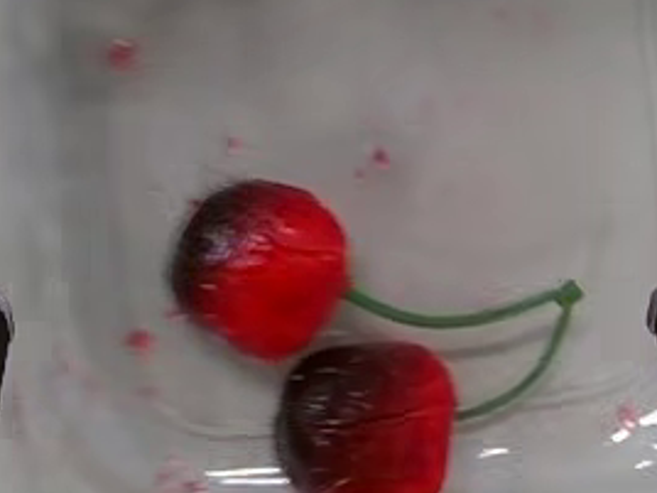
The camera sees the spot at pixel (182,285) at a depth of 0.175 meters.
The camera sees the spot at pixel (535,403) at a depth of 0.181 meters.
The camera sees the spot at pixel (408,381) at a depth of 0.176 meters.
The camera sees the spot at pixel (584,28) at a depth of 0.176 meters.
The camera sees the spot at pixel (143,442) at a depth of 0.177 meters.
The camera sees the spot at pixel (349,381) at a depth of 0.176 meters.
